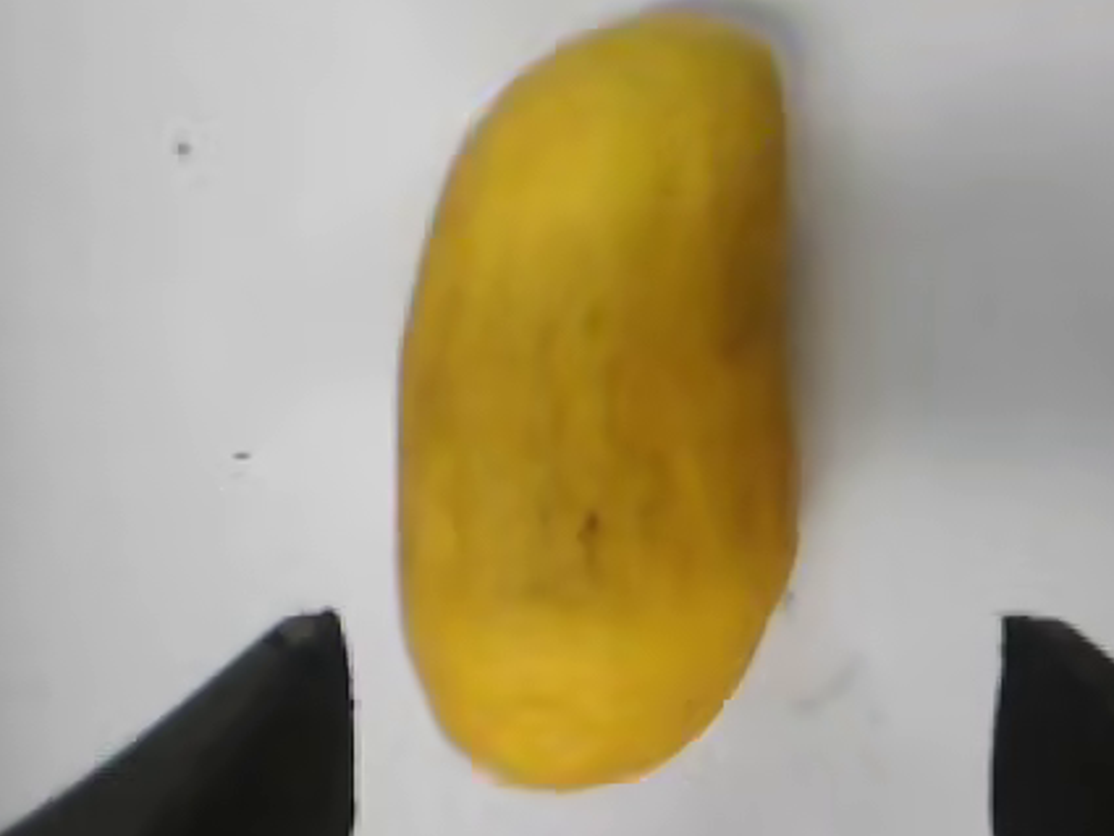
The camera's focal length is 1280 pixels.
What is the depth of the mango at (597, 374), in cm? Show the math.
True size: about 11.9 cm
Opposite edges: (597, 30), (597, 784)
Apparent size = 784 - 30 = 754 px
Distance from the camera = focal length * true size / apparent size = 1280 * 11.9 / 754 = 20.2 cm
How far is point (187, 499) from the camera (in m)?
0.25
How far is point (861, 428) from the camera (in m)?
0.23
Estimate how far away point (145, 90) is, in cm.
24.0
